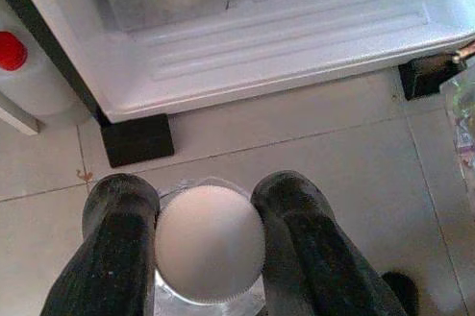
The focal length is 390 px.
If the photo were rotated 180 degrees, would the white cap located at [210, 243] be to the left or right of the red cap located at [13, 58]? Left.
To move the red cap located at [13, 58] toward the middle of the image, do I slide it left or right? Right.
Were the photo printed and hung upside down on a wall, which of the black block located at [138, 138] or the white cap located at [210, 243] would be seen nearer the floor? The black block.
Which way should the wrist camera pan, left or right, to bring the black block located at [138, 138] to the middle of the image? Left.
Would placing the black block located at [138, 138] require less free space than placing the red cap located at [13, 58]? No.
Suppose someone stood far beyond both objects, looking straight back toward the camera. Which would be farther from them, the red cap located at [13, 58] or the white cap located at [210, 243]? The white cap.
